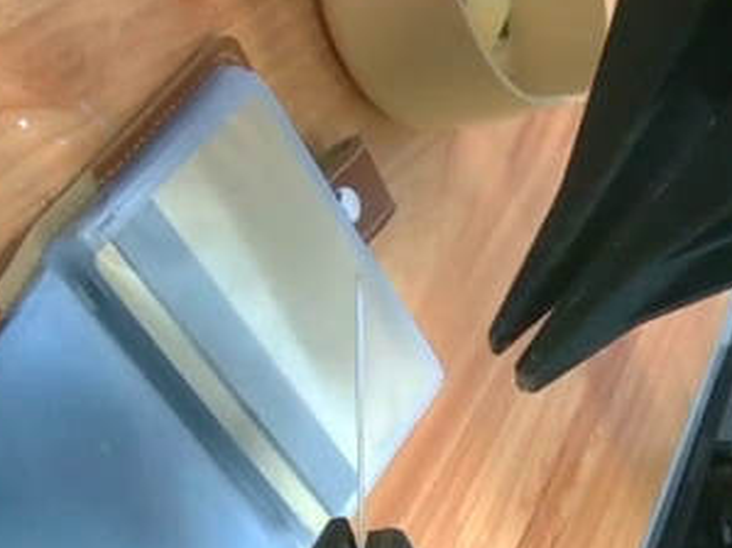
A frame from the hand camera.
Operator: Estimate the distance from the camera to the point at (37, 329).
Robot: roughly 18.5cm
Operator: Estimate the distance from the camera to the point at (708, 311).
Robot: roughly 51.6cm
Operator: Estimate the distance from the camera to the point at (679, 128).
Robot: roughly 19.8cm
Operator: Estimate the distance from the camera to the point at (674, 94).
Robot: roughly 19.4cm
Operator: Estimate the distance from the camera to the point at (287, 426).
Robot: roughly 23.1cm
Operator: Estimate the distance from the camera to the point at (211, 368).
Robot: roughly 21.8cm
Operator: The point at (37, 329) to the point at (630, 69), how far?
Robot: roughly 11.5cm
